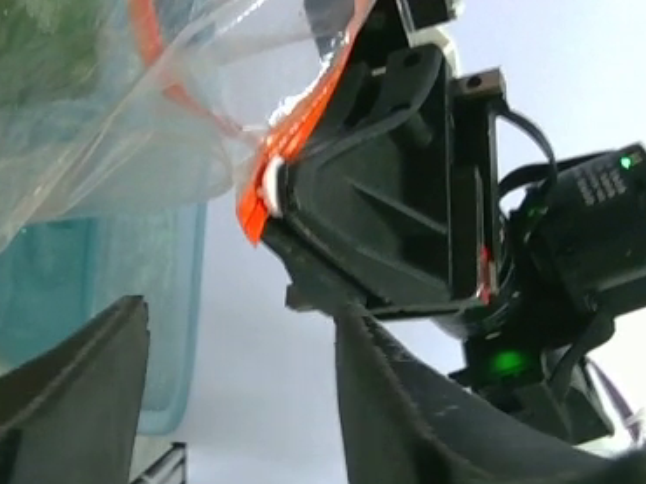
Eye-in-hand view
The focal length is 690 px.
[request] Is the distance from the camera to the surface at x=278, y=180 greater than the distance to the surface at x=587, y=289? Write 1 for yes and 0 for no.
[reply] 0
[request] How distant is the surface at x=280, y=448 from the surface at x=306, y=170? Roughly is fine.
[reply] 72 centimetres
[request] I need to know which of the surface at x=418, y=91 and the surface at x=304, y=158 is farther from the camera.
[reply] The surface at x=418, y=91
[request] For the surface at x=412, y=369 and the surface at x=280, y=448, which is farther from the camera?
[reply] The surface at x=280, y=448
[request] What's the range from the camera to the surface at x=306, y=170? Roughly is fine.
[reply] 18 centimetres
[request] Can you measure the surface at x=304, y=158 to the surface at x=418, y=91? Roughly is fine.
[reply] 7 centimetres
